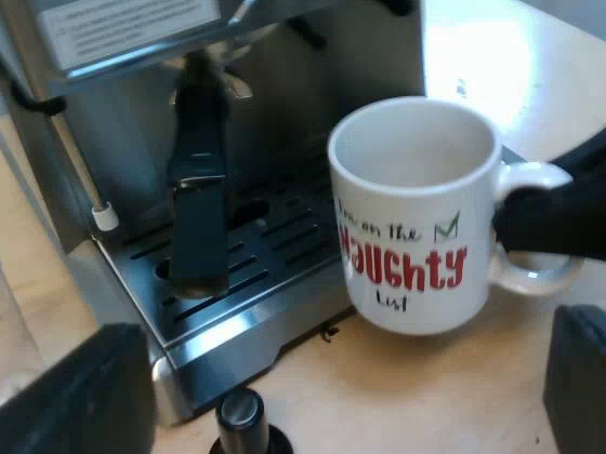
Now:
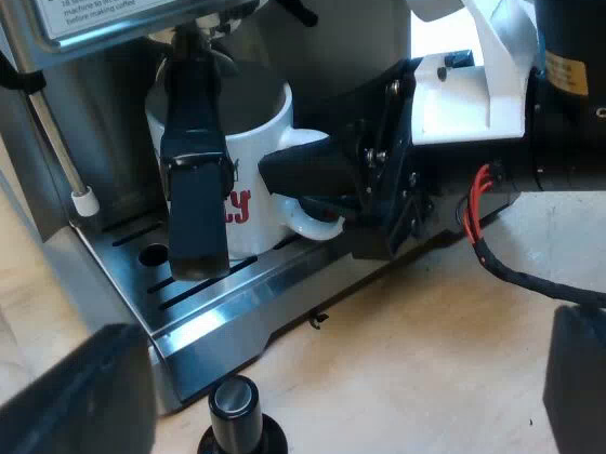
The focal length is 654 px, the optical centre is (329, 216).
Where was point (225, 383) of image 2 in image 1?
[233, 394]
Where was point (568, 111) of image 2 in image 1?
moved
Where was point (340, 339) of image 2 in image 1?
[350, 353]
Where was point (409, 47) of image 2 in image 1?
[425, 64]
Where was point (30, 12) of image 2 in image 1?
[44, 45]
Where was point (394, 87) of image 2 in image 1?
moved
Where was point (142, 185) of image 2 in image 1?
[160, 200]
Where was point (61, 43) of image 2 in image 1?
[73, 73]
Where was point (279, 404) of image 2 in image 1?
[288, 417]
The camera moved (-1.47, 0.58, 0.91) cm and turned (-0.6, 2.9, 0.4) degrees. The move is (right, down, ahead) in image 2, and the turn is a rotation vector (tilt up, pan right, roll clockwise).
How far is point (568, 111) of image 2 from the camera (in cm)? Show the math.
Match in image 1: it moved, so can't triangulate
Estimated depth ≈ 27.1 cm
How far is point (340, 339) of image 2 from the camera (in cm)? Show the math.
Match in image 1: (350, 353)
Lens distortion: small
Without the rotation = (350, 353) rotated by (0.6, -2.9, -0.4) degrees = (318, 346)
Parallax in x = 318 − 340 = -22 px
Pixels from centre = 318 − 329 = -11 px
Depth = (focal length × move right − pixels from centre × move ahead) ÷ parallax = (654 × (-1.47) − (-11) × 0.91) ÷ (-22) = (-961.38 − (-10.01)) ÷ (-22) = -951.37 ÷ (-22) = 43.2 cm
